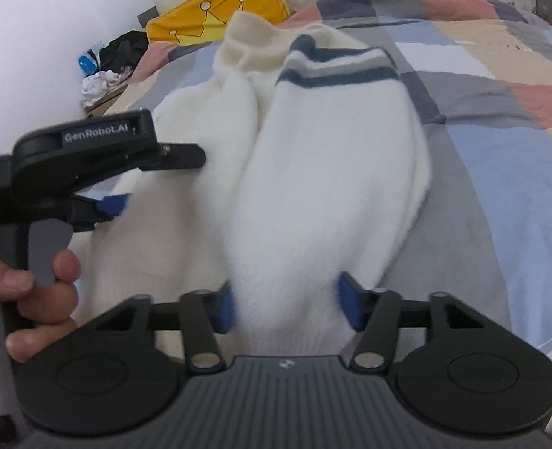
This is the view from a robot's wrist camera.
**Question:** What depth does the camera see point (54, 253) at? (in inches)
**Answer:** 5.4 inches

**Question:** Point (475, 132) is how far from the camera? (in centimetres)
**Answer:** 25.4 centimetres

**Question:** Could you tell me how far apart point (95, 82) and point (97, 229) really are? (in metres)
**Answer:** 1.284 metres

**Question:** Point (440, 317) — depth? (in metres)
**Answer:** 0.069 metres

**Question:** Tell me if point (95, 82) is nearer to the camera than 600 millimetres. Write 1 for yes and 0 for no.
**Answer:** 0

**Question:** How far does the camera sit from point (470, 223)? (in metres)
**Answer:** 0.192 metres

